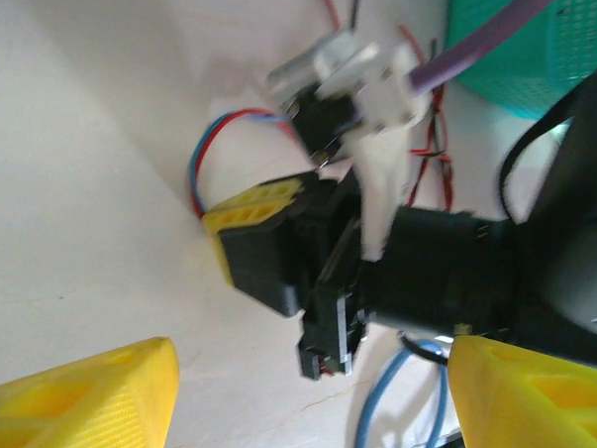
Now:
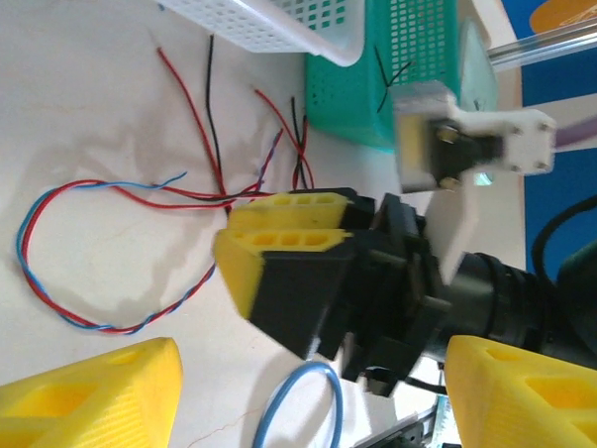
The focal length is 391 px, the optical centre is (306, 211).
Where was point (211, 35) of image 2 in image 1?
out of view
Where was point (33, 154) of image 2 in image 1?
[183, 68]
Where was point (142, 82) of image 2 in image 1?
[291, 0]
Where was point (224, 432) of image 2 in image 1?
[335, 400]
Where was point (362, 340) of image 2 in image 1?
moved
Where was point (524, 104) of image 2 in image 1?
out of view
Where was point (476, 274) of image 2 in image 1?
moved
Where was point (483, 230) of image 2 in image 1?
out of view
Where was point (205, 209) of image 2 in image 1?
hidden
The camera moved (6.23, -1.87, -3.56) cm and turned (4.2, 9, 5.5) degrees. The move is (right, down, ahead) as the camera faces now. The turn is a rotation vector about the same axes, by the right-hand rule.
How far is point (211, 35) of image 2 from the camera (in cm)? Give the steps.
In image 1: out of view, so can't triangulate
Depth ≈ 34.4 cm
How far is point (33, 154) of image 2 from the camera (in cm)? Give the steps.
In image 1: (183, 68)
Lens distortion: small
Without the rotation = (183, 68) rotated by (-4.2, -9, -5.5) degrees = (103, 107)
Parallax in x = 103 − 33 = 70 px
Pixels from centre = 103 − 306 = -203 px
Depth = (focal length × move right − pixels from centre × move ahead) ÷ parallax = (391 × 6.23 − (-203) × (-3.56)) ÷ 70 = (2435.93 − 722.68) ÷ 70 = 1713.25 ÷ 70 = 24.5 cm
